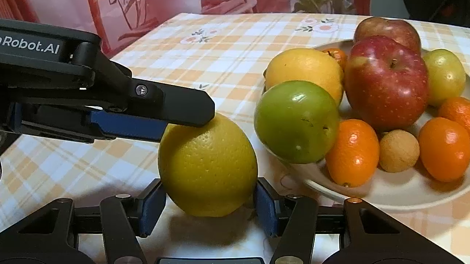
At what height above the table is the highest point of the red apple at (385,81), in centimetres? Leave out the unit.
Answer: 6.8
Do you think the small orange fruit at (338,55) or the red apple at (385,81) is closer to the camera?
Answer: red apple
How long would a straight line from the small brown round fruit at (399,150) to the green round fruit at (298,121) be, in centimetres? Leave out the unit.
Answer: 7.1
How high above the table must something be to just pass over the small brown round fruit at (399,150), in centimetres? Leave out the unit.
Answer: 3.0
